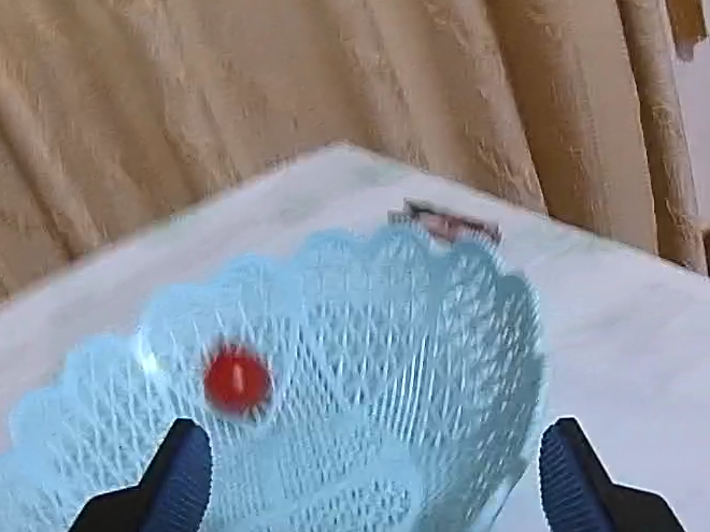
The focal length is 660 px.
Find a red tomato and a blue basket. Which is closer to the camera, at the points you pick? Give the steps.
Red tomato: pixel (236, 378), depth ≈ 27.5 cm
Blue basket: pixel (385, 451), depth ≈ 23.2 cm
Compare the depths: 23.2 < 27.5
Closer to the camera: blue basket
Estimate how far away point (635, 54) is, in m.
0.85
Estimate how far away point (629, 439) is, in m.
0.20
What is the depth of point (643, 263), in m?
0.28
